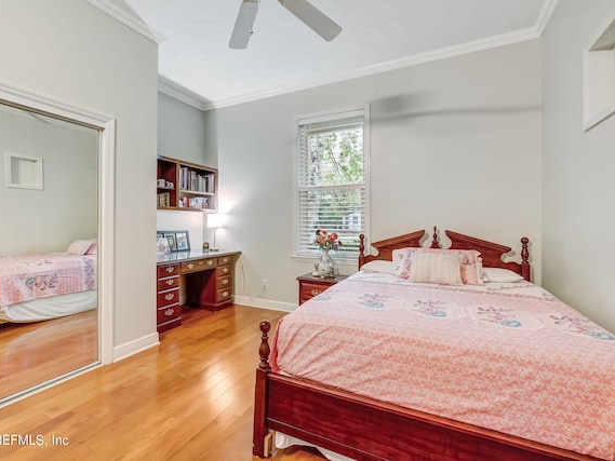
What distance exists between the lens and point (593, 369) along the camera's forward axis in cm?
118

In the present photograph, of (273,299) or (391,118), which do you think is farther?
(273,299)

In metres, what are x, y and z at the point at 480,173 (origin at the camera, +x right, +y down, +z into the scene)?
(1.73, -0.57, 3.22)

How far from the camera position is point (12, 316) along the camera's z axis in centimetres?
210

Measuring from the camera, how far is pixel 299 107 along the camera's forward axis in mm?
4058

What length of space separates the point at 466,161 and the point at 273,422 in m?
2.97

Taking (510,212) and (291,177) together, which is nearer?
(510,212)

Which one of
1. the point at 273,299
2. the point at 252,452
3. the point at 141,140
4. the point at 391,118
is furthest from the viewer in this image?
the point at 273,299

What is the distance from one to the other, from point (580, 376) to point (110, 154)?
3160 mm

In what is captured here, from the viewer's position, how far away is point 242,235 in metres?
4.42

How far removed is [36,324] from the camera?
2.24 meters

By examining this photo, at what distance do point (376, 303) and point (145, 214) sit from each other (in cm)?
224

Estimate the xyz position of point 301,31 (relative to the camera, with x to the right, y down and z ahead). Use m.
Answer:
(-0.06, -1.84, 2.91)

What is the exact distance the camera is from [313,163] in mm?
4073

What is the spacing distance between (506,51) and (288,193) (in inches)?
107

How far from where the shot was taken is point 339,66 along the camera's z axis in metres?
3.61

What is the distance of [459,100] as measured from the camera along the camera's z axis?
3.30m

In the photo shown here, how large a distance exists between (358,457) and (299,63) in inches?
140

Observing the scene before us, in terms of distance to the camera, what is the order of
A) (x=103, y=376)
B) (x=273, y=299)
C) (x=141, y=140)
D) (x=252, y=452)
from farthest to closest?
(x=273, y=299) > (x=141, y=140) > (x=103, y=376) > (x=252, y=452)

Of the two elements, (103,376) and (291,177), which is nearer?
(103,376)

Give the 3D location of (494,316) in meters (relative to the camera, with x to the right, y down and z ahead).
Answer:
(0.99, 0.46, 1.72)

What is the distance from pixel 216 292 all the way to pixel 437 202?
2893 mm

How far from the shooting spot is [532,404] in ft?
3.98
